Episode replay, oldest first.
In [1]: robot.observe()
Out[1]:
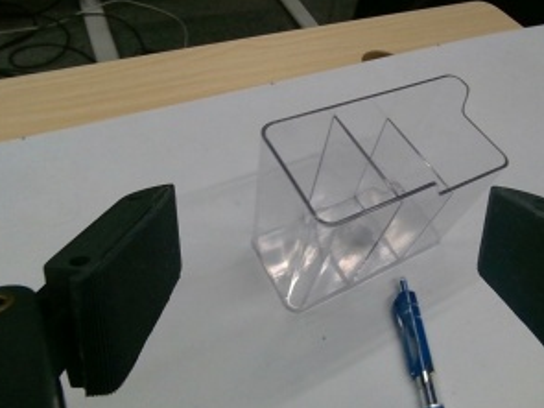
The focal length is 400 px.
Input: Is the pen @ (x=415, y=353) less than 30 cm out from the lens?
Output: Yep.
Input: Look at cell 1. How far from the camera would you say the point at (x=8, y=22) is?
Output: Approximately 128 cm.
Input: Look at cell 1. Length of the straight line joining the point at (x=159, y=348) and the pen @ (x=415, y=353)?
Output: Approximately 14 cm.
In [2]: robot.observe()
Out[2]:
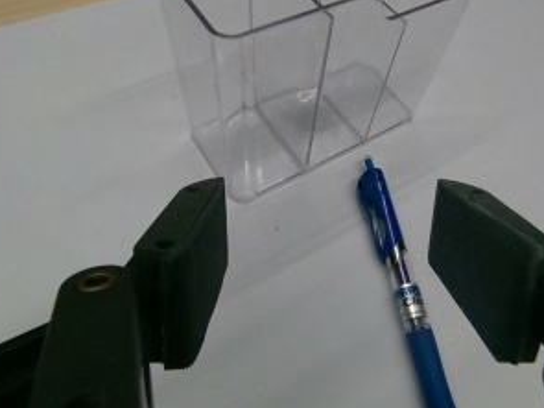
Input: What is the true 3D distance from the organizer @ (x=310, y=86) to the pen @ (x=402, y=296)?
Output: Approximately 10 cm.
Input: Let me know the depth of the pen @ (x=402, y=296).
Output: Approximately 18 cm.
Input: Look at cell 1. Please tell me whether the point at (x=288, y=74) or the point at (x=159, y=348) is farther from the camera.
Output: The point at (x=288, y=74).
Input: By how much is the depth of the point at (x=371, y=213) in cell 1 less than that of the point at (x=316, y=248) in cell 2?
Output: 3 cm.
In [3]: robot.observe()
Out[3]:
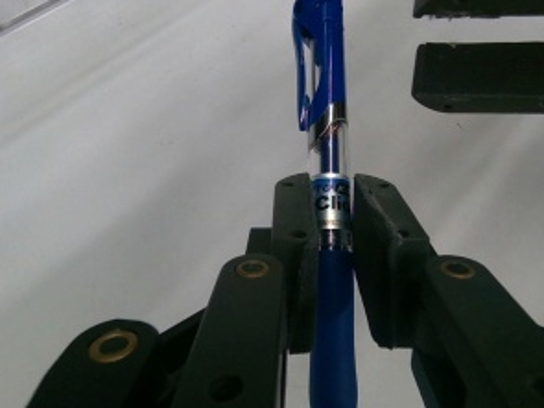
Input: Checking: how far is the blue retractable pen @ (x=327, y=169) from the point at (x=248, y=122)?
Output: Approximately 11 cm.
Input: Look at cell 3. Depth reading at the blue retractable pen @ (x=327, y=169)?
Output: Approximately 10 cm.
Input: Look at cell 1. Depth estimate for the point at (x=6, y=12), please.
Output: Approximately 131 cm.
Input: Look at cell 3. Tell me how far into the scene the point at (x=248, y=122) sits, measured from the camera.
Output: Approximately 20 cm.
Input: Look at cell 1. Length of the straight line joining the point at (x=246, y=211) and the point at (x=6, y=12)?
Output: Approximately 144 cm.
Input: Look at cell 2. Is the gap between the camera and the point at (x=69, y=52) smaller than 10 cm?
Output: Nope.
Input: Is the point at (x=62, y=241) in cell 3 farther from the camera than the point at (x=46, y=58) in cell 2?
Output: Nope.
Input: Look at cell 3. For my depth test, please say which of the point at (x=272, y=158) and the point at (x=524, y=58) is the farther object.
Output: The point at (x=272, y=158).
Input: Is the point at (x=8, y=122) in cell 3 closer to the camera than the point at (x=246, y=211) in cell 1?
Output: Yep.
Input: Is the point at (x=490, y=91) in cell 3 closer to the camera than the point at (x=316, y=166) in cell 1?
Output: Yep.
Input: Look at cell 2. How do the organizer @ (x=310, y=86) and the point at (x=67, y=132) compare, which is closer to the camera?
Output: The organizer @ (x=310, y=86).
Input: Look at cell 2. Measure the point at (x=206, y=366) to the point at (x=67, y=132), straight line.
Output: Approximately 15 cm.
